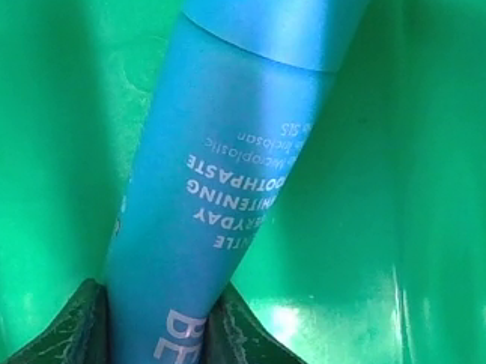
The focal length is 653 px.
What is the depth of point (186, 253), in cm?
11.4
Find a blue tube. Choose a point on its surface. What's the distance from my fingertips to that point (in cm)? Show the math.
Where the fingertips would meet: at (160, 291), depth ≈ 14.9 cm
Blue tube: at (217, 137), depth ≈ 10.3 cm
Forward = object depth − fingertip depth = 10.3 − 14.9 = -4.6 cm
Right of the fingertips ≈ 1.0 cm
Down from the fingertips ≈ -3.1 cm
Distance = √(forward² + right² + down²) = √((-4.6)² + 1.0² + (-3.1)²) = 5.6 cm
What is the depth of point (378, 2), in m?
0.121
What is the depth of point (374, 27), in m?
0.122
